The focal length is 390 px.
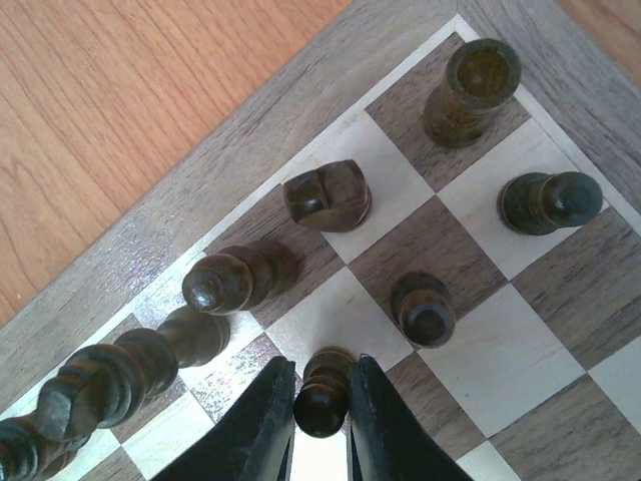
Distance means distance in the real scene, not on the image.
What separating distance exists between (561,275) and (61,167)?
173mm

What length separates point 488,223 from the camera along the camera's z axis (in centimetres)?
10.2

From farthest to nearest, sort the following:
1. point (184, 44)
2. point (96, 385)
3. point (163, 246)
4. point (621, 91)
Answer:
1. point (184, 44)
2. point (163, 246)
3. point (621, 91)
4. point (96, 385)

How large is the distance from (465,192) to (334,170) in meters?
0.046

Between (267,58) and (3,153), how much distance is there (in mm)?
113

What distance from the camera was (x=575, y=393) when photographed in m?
0.099

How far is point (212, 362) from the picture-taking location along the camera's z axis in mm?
116

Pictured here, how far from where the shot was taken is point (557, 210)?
7.6 centimetres

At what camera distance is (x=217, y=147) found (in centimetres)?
11.4

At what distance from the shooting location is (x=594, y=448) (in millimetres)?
99

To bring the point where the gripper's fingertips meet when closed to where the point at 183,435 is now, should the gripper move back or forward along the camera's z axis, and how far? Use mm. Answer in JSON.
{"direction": "forward", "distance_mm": 23}

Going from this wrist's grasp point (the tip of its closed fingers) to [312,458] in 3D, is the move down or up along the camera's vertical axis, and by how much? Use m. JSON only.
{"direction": "down", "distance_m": 0.029}

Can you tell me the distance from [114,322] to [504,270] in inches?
4.52

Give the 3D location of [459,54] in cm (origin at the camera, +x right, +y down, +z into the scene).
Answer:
(2.6, -3.5, 7.3)

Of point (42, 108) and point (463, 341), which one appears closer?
point (463, 341)

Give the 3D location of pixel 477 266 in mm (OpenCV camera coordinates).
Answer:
(41, 7, 102)

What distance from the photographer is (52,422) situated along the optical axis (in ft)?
0.207

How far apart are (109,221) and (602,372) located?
0.164 metres

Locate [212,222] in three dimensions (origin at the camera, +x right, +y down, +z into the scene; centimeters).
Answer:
(-3.2, -0.5, 11.5)

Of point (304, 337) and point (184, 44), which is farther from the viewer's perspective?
point (184, 44)

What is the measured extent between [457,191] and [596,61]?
0.150ft

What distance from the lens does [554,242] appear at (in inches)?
3.89

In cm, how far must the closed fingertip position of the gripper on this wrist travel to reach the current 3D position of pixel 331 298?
2.3

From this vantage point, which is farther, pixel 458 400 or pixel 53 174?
pixel 53 174

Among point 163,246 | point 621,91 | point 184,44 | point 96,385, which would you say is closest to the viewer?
point 96,385

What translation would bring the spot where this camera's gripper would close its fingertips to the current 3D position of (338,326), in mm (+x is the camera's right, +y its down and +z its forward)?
(4, -10, 14)

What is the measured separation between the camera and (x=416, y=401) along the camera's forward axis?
0.348 feet
